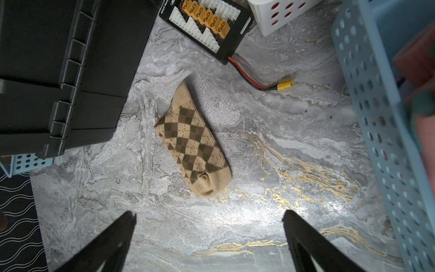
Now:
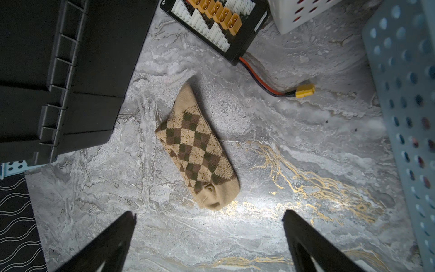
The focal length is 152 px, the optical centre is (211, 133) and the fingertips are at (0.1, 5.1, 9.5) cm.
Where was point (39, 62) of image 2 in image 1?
[53, 63]
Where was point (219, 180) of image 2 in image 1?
[212, 169]
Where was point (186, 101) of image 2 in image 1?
[182, 97]
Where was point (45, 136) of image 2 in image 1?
[55, 130]
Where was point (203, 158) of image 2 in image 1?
[197, 149]
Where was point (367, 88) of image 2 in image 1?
[338, 80]
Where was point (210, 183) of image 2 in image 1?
[204, 172]
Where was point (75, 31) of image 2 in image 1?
[85, 36]
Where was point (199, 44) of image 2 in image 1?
[193, 47]
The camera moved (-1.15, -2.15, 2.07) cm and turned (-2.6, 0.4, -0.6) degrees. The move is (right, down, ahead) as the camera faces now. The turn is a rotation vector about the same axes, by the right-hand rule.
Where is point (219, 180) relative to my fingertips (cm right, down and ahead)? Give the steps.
Same point in image 1: (212, 169)
Lens distortion: small
Corrected for the turn = (212, 169) rotated by (2.6, -0.4, 0.6) degrees = (211, 162)
Disparity in y = 162 - 180 = -18 px
Pixels from centre = 162 - 133 = 29 px
Depth = (focal length * move down - pixels from centre * move ahead) / disparity = (152 * (-2.15) - 29 * 2.07) / (-18) = (-326.8 - 60.03) / (-18) = -386.83 / (-18) = 21.5 cm
Right of the camera ~ 1.1 cm
Down from the camera ~ 6.2 cm
From the fingertips = (right, down, depth) - fingertips = (1.1, 6.2, 21.5) - (0.1, 5.1, 9.5) = (1.0, 1.1, 12.0) cm
If I closed now, would that point be between the fingertips? no
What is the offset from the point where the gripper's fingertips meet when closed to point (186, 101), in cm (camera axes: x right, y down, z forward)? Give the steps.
Same point in image 1: (182, 97)
Lens distortion: small, but non-square pixels can throw off triangulation
Estimated depth ~ 21.8 cm
Right of the camera ~ -3.6 cm
Down from the camera ~ -4.3 cm
From the fingertips = (right, down, depth) - fingertips = (-3.6, -4.3, 21.8) - (0.1, 5.1, 9.5) = (-3.7, -9.4, 12.3) cm
If I closed now, would that point be between the fingertips? no
